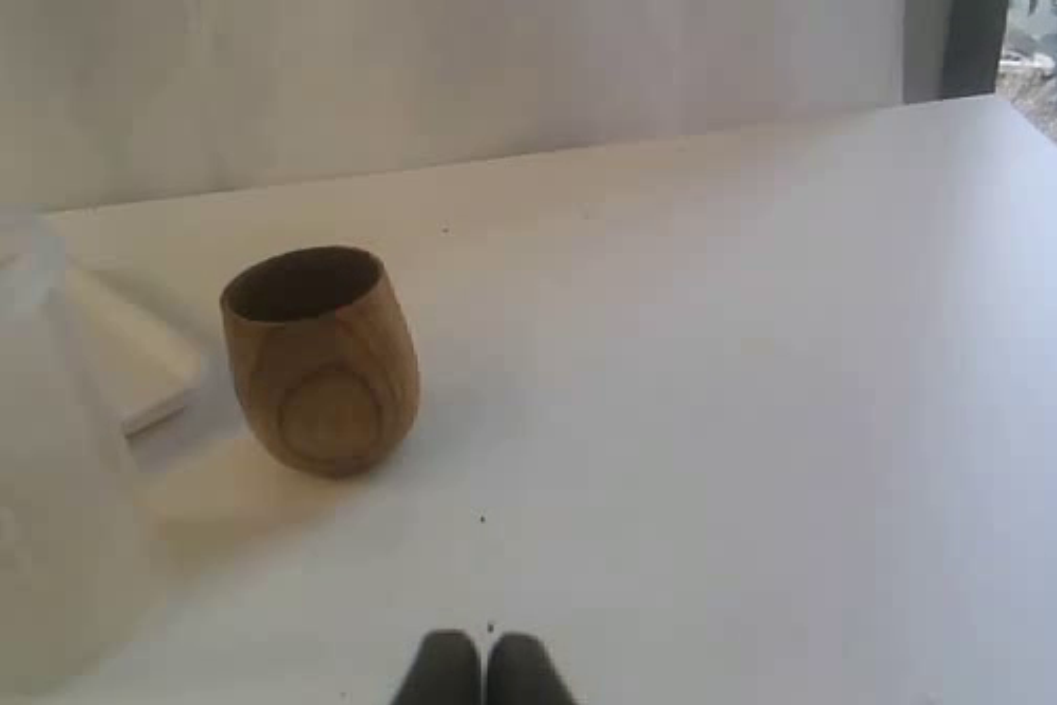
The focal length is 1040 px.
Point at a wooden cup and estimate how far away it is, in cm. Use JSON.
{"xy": [317, 332], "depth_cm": 41.6}
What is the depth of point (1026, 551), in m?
0.364
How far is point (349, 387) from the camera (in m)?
0.432
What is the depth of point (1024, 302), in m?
0.497
